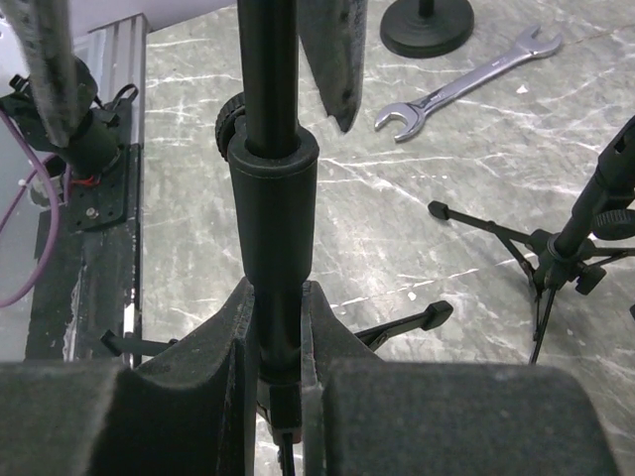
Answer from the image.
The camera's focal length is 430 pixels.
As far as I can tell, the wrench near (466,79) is 47.4 cm from the camera.
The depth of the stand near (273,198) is 8.8 cm.
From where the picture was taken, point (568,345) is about 33.6 cm away.
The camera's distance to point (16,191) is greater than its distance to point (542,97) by 7.9 cm.
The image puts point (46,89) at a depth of 9.4 cm.
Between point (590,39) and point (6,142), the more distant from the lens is point (6,142).
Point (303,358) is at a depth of 8.1 cm.
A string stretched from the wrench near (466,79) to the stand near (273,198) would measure 45.3 cm.
